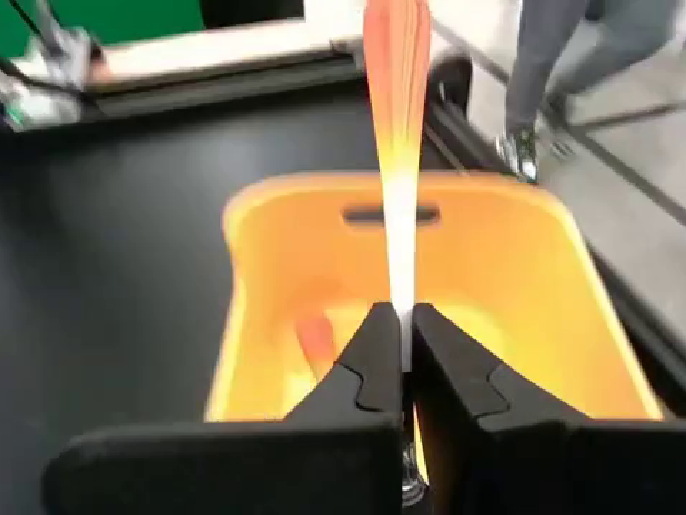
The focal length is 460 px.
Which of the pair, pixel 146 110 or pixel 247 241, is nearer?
pixel 247 241

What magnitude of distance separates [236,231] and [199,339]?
9.6 cm

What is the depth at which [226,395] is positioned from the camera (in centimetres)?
16.7

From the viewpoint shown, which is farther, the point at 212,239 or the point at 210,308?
the point at 212,239

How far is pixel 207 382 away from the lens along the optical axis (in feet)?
0.820

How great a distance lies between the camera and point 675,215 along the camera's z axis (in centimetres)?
144.5

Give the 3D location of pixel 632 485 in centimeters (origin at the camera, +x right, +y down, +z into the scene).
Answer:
(2.3, 1.8, 3.5)

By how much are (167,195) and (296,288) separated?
0.184m

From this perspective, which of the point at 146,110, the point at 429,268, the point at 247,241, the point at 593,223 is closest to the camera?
the point at 247,241

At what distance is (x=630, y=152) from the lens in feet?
5.648

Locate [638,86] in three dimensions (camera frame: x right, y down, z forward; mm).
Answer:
(1374, -795, 2102)

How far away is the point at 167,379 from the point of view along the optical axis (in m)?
0.253

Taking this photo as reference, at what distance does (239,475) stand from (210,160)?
1.301ft

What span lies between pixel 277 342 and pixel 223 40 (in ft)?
1.502

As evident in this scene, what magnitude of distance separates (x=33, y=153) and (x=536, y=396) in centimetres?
47.3

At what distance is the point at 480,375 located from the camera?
0.070 meters

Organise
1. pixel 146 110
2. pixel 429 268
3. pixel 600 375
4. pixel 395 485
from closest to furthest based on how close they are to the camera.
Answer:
pixel 395 485
pixel 600 375
pixel 429 268
pixel 146 110

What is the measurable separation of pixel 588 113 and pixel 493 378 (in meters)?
2.209

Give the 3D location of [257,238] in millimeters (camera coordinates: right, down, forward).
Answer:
(-39, -9, 217)

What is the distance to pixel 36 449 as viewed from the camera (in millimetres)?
227

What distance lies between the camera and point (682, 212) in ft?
4.782

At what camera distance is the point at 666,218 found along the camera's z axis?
1439mm

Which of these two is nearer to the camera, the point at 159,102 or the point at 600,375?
the point at 600,375
